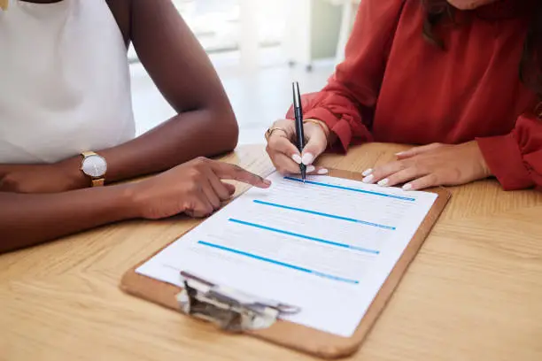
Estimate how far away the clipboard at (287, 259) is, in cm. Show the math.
Opposite edges: (122, 288), (449, 193)
Real size ≈ 35.4 cm
Size in pixels = √((449 - 122)² + (288 - 193)²) = 341 px
Focal length ≈ 520 px
Depth = focal length × real size / size in pixels = 520 × 35.4 / 341 = 54.0 cm
